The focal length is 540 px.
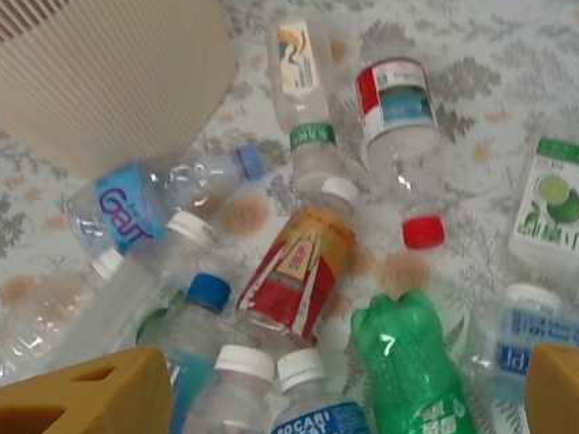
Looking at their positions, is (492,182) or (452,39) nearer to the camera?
(492,182)

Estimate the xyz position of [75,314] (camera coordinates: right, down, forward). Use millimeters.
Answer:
(-169, 77, 455)

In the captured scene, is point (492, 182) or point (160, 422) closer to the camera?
point (160, 422)

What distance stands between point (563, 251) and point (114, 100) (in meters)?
0.35

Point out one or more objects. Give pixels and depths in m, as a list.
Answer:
- plastic bottles [416,396]: 0.331 m

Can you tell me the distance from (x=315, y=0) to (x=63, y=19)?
1.019 feet

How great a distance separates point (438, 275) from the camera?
418mm

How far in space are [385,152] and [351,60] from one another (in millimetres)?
155

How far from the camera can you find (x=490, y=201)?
43.5 cm

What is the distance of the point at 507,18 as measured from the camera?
516 millimetres

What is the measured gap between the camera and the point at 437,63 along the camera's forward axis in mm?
510

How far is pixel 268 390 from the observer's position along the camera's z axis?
369 millimetres

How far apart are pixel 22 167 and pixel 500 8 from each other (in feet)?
1.67

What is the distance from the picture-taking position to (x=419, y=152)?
0.42 metres

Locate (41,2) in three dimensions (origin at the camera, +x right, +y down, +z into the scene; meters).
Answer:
(-0.151, -0.131, 0.334)

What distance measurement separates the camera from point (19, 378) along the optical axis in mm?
426

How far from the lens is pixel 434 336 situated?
354 millimetres

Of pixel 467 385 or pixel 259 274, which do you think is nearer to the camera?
pixel 467 385
